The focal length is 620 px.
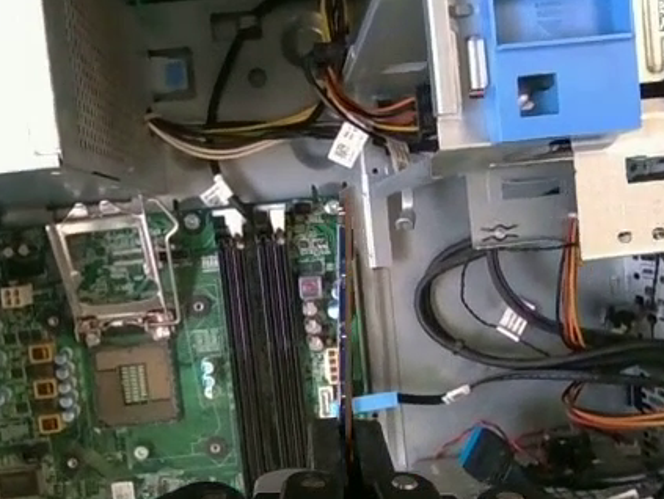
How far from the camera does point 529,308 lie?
1.001ft

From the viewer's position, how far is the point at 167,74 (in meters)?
0.317

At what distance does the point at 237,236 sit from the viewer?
0.303m

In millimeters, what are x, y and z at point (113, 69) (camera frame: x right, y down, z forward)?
(-86, -71, 243)

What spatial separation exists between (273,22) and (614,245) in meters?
0.213

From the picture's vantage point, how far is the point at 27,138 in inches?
6.63

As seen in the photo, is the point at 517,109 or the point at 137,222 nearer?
the point at 517,109

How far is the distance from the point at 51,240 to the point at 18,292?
3.8 cm

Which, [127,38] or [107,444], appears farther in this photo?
[107,444]

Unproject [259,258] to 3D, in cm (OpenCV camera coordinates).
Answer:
(-3.6, 0.4, 30.9)

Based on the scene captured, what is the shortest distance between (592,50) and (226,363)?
8.78 inches

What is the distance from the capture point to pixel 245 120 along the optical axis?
0.317 m

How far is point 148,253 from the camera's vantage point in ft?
0.961

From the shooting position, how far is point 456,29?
173mm

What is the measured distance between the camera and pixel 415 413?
340 mm

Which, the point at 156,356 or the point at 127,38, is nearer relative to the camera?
the point at 127,38

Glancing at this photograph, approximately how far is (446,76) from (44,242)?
227 millimetres
